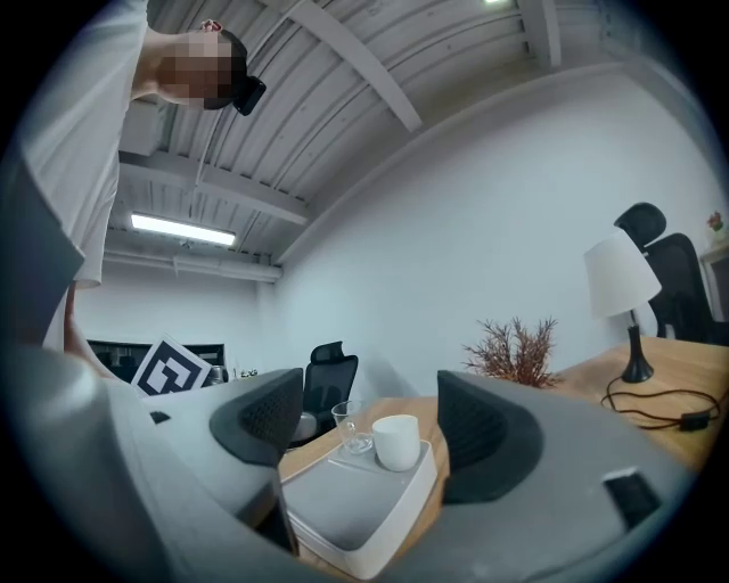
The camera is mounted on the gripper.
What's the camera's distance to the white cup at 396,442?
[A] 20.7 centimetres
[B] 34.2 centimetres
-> A
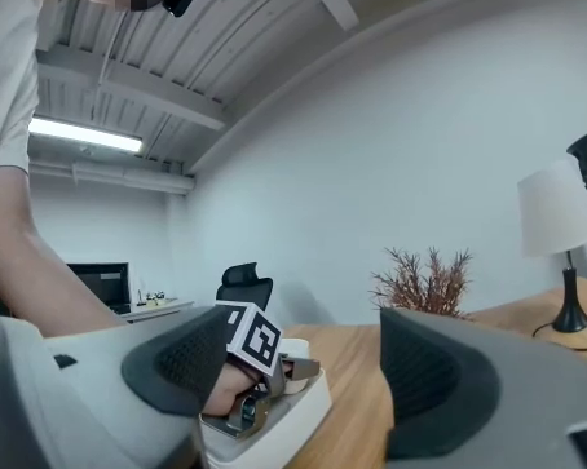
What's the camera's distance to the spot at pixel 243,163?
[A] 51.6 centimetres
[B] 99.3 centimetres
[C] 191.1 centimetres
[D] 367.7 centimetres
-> C
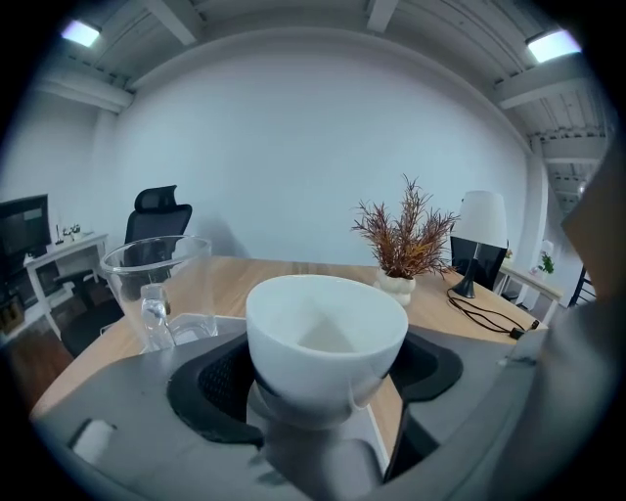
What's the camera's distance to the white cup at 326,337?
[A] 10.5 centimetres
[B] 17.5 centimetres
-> A
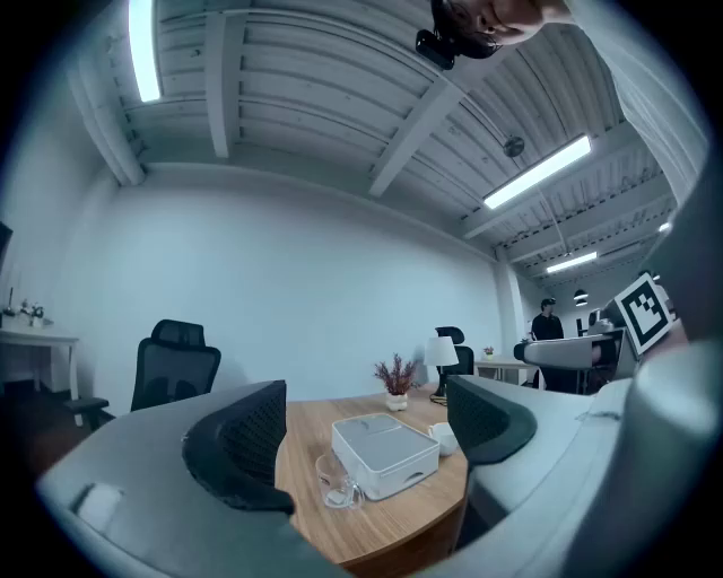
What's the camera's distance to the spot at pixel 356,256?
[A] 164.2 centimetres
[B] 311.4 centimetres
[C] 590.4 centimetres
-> A
